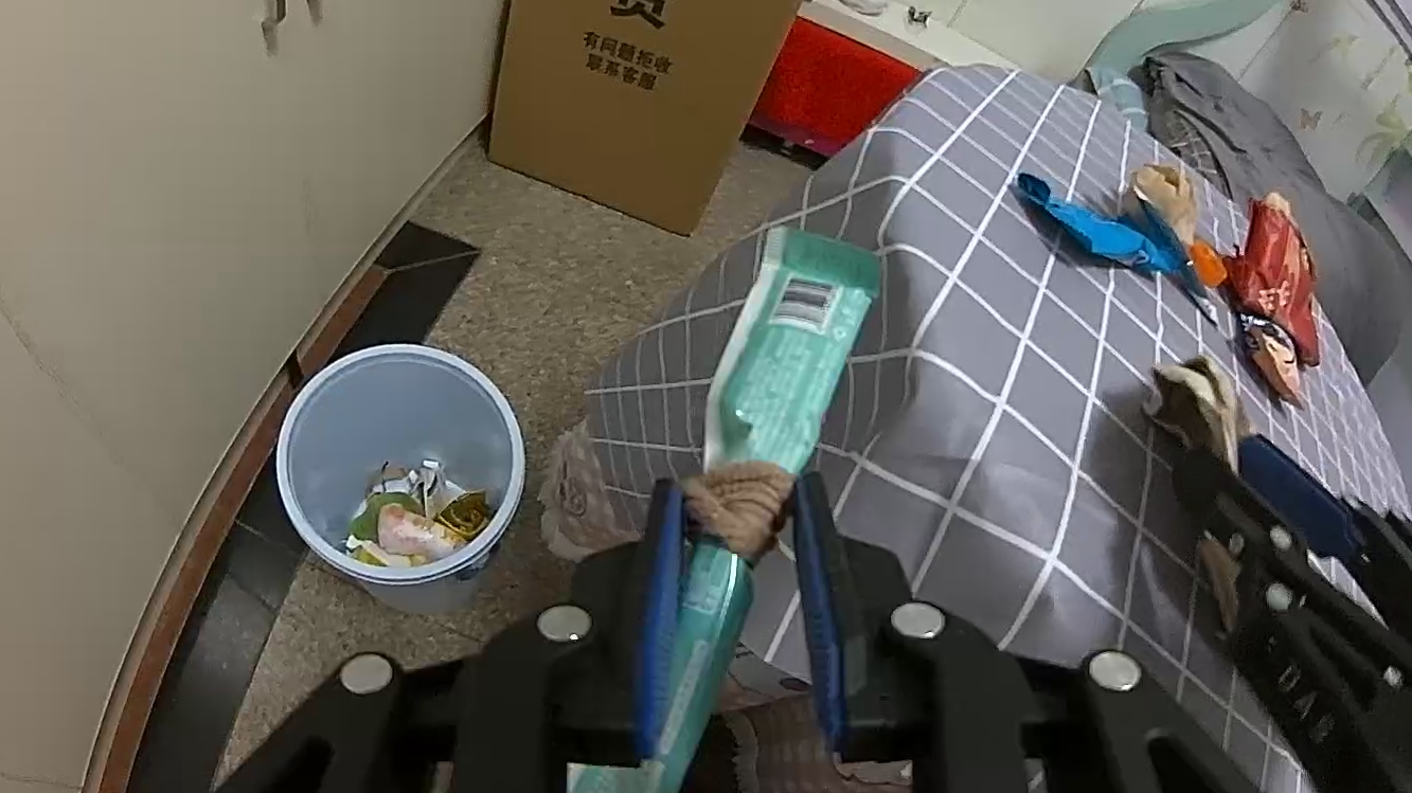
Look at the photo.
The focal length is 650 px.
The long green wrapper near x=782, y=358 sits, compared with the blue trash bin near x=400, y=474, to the right in the photo.
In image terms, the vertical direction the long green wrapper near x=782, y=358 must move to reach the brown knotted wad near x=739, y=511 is down.
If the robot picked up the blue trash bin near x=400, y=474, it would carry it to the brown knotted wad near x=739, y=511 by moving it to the right in the frame.
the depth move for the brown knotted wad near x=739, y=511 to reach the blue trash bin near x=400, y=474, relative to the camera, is farther
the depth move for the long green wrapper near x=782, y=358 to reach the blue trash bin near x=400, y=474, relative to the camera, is farther
